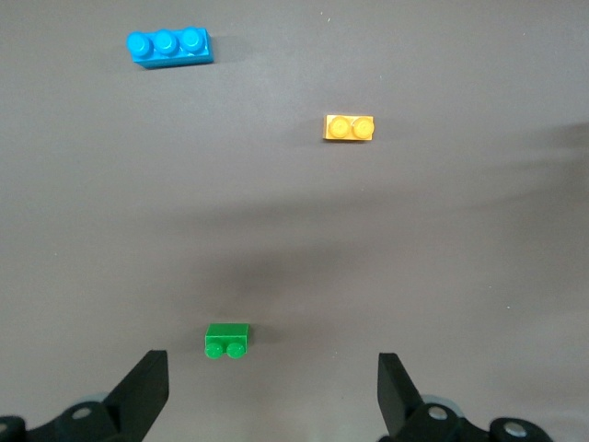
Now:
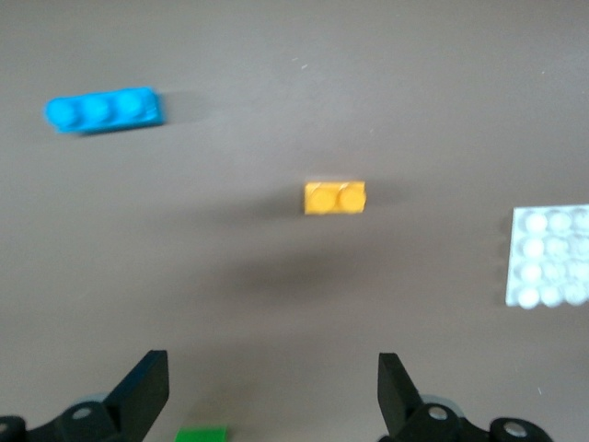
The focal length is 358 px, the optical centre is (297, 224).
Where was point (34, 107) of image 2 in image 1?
[110, 43]
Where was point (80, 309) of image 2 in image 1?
[136, 215]
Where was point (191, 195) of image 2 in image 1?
[232, 123]
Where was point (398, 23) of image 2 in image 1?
out of view
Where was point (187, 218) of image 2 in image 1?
[227, 142]
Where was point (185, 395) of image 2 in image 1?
[217, 294]
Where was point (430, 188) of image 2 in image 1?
[427, 127]
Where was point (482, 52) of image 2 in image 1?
[475, 13]
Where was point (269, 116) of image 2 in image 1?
[298, 60]
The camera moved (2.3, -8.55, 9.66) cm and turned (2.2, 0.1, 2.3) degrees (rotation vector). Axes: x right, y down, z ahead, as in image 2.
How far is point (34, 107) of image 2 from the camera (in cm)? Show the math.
Match in image 1: (110, 43)
Lens distortion: small
Without the rotation = (110, 43) rotated by (-2.2, -0.1, -2.3) degrees = (106, 67)
Parallax in x = 106 − 34 = 72 px
Pixels from centre = 106 − 297 = -191 px
Depth = (focal length × move right − pixels from centre × move ahead) ÷ parallax = (358 × 2.3 − (-191) × 9.66) ÷ 72 = (823.4 − (-1845.06)) ÷ 72 = 2668.46 ÷ 72 = 37.1 cm
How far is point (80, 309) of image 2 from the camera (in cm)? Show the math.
Match in image 1: (136, 215)
Lens distortion: small
Without the rotation = (136, 215) rotated by (-2.2, -0.1, -2.3) degrees = (135, 235)
Parallax in y = 235 − 309 = -74 px
Pixels from centre = 235 − 224 = 11 px
Depth = (focal length × move down − pixels from centre × move ahead) ÷ parallax = (358 × (-8.55) − 11 × 9.66) ÷ (-74) = (-3060.9 − 106.26) ÷ (-74) = -3167.16 ÷ (-74) = 42.8 cm
